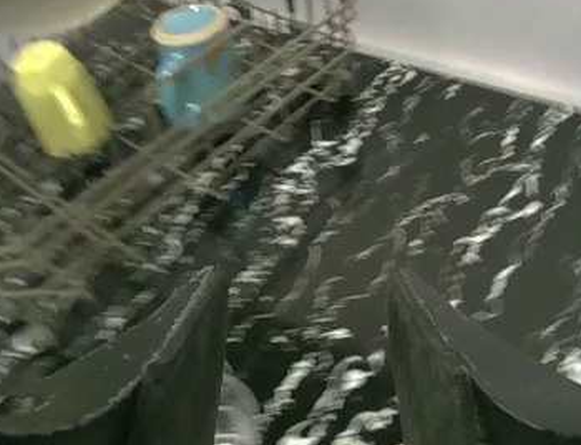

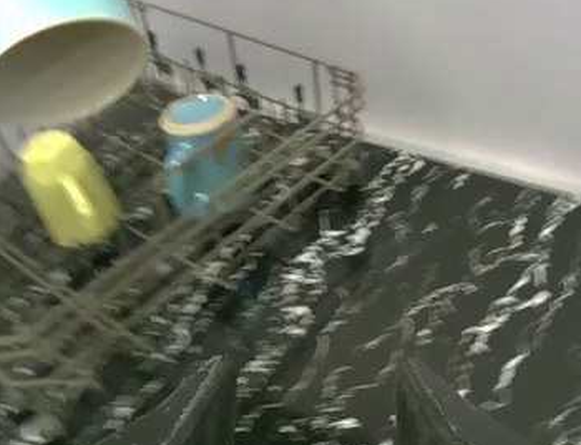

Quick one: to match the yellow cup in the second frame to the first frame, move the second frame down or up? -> up
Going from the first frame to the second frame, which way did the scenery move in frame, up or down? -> down
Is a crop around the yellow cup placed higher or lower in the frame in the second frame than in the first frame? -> lower
